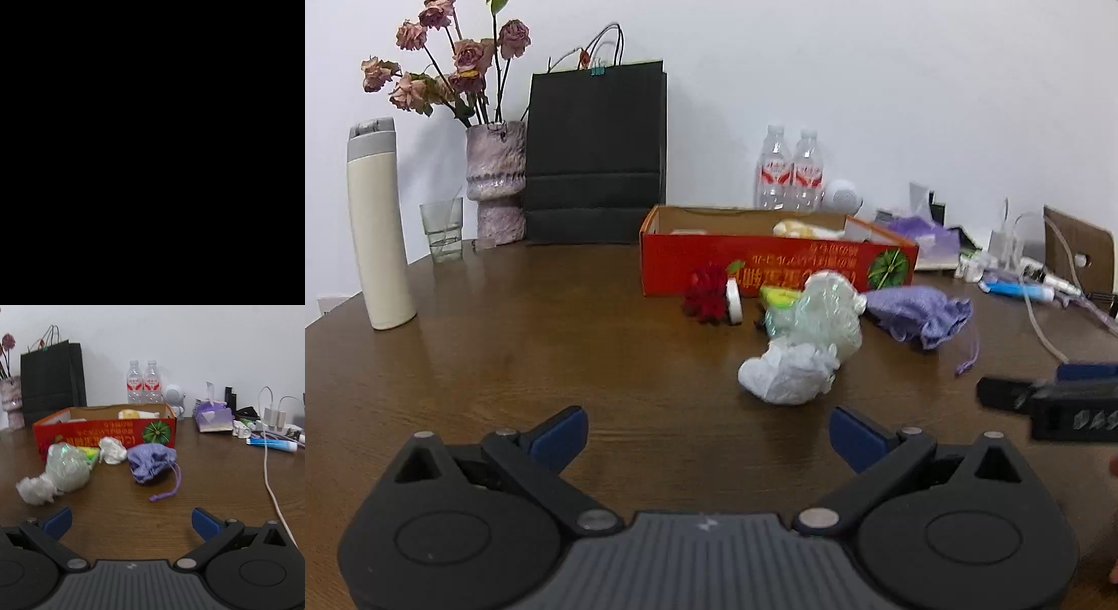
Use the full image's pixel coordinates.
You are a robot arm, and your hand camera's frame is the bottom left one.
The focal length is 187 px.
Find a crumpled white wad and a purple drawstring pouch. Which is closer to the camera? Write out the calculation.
Crumpled white wad: at (112, 450), depth ≈ 34.0 cm
Purple drawstring pouch: at (150, 462), depth ≈ 25.5 cm
Comparison: 25.5 < 34.0
Closer to the camera: purple drawstring pouch
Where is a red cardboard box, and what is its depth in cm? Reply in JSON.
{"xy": [104, 431], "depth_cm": 38.1}
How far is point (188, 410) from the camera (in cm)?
69.8
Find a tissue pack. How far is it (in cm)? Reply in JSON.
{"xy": [214, 417], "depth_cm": 46.6}
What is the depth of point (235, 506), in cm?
21.7
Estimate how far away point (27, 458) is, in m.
0.392
